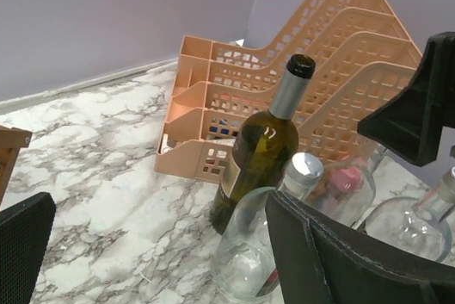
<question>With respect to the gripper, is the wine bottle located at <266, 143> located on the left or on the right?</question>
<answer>right</answer>
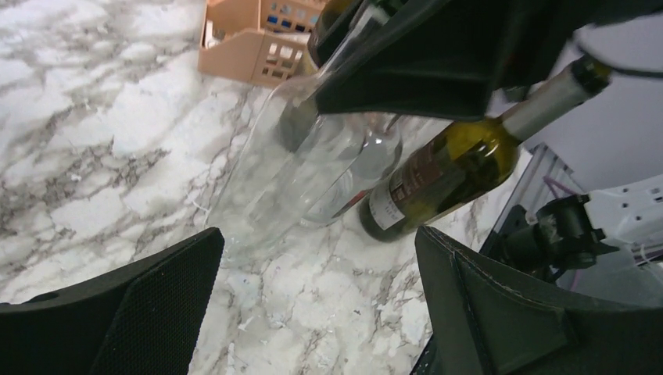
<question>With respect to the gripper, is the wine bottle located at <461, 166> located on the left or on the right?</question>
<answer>right</answer>
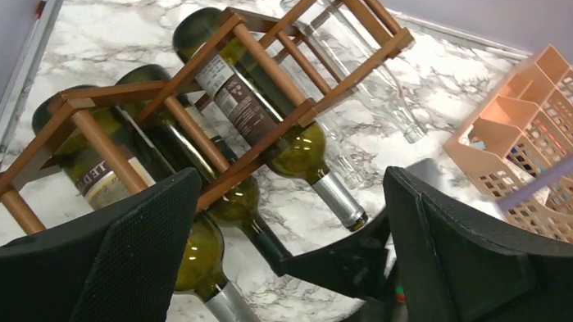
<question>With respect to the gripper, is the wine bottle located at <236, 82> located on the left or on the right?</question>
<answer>left</answer>
